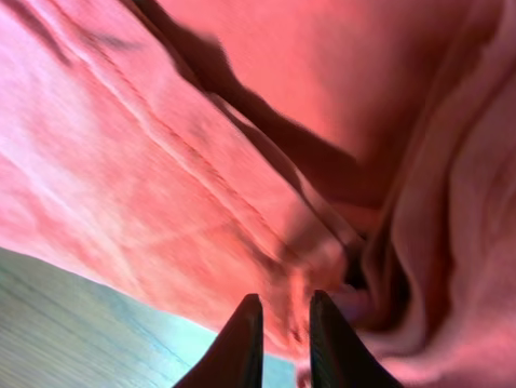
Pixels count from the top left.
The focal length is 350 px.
How much should the hand move in the plane perpendicular to the gripper's axis to point right at the fabric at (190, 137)?
(A) right 26 mm; up 44 mm
(B) left 26 mm; up 44 mm
(C) left 26 mm; down 44 mm
(D) right 26 mm; down 44 mm

B

I need the approach-axis distance from the fingertips to the fabric.
(A) 23 mm
(B) 11 mm

A

